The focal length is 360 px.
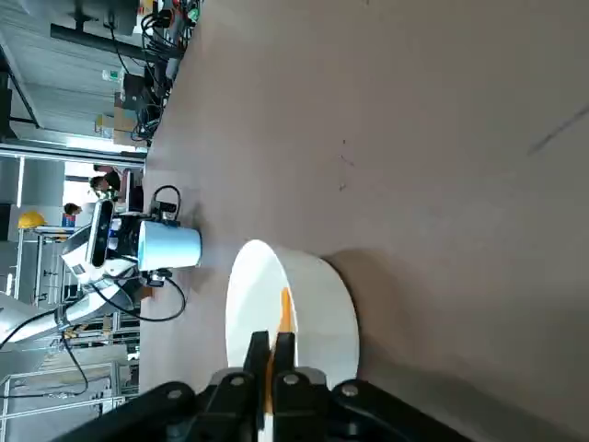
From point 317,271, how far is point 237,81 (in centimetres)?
30.9

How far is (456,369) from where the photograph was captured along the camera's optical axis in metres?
0.145

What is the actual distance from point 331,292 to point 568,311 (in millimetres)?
108

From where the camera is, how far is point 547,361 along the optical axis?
0.115 m

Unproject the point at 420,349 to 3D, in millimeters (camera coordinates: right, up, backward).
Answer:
(57, -58, -162)

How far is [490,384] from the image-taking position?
5.19 inches

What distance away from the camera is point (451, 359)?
0.147 meters

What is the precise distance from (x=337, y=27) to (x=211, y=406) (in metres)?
0.235

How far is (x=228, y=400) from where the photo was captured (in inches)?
3.86

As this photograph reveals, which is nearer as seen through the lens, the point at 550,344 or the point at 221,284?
the point at 550,344

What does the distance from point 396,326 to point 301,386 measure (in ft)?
0.288

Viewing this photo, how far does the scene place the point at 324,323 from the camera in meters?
0.182

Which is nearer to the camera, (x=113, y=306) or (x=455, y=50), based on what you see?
(x=455, y=50)

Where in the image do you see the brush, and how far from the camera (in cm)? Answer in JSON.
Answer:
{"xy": [286, 312], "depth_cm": 18.3}

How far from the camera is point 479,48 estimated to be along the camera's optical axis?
14.3 centimetres

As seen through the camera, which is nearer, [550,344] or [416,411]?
[416,411]

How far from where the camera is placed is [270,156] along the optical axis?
1.083 ft

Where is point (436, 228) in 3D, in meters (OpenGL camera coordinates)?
(0.062, -0.003, -0.158)
